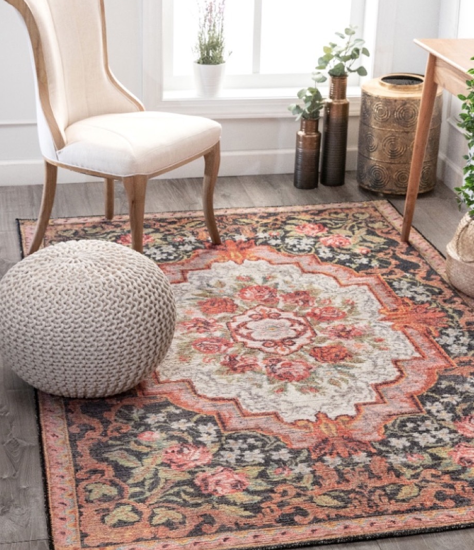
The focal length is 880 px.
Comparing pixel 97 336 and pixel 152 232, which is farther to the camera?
pixel 152 232

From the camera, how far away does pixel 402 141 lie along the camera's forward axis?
380 cm

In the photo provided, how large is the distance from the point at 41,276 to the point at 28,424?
1.30 ft

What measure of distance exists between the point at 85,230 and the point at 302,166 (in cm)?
108

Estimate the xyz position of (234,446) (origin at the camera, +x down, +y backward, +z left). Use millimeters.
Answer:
(439, -2259, 6)

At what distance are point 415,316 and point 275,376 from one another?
62cm

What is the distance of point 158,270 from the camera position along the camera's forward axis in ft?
8.05

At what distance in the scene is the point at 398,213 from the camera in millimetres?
3768

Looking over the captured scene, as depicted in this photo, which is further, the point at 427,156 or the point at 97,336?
the point at 427,156

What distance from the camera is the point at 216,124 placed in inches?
128

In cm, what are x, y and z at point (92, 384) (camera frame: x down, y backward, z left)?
(29, -234, 38)

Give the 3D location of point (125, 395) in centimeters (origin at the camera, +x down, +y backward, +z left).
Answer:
(34, -246, 31)

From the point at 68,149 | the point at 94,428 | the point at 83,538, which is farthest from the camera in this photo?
the point at 68,149

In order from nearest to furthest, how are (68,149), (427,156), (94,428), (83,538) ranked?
(83,538) < (94,428) < (68,149) < (427,156)

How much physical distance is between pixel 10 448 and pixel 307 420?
0.78 m

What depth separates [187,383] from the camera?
2526mm

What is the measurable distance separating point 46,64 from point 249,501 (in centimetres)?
176

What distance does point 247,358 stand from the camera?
266 cm

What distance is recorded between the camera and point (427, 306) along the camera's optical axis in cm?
299

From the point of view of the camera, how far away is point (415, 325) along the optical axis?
2.87 m

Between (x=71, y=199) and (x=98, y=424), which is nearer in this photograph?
(x=98, y=424)

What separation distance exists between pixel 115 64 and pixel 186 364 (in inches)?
71.8

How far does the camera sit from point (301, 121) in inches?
156
